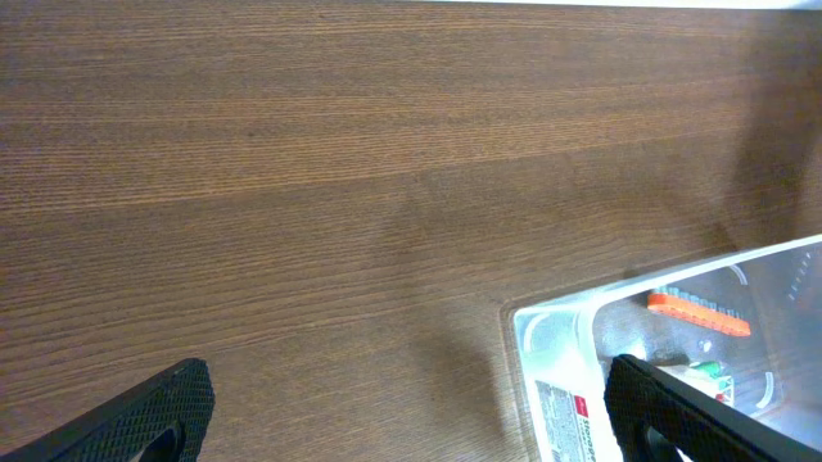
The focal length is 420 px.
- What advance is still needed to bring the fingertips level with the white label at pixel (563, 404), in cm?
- 12.9 centimetres
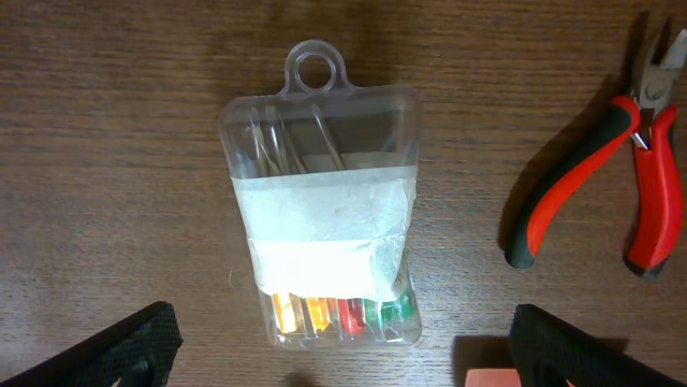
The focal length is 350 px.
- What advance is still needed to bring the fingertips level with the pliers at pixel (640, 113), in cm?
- 7.2 centimetres
